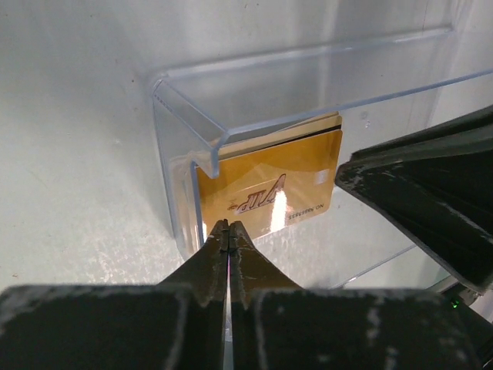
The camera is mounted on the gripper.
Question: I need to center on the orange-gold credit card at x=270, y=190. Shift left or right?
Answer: right

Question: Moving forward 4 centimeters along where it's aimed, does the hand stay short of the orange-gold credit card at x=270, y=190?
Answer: no

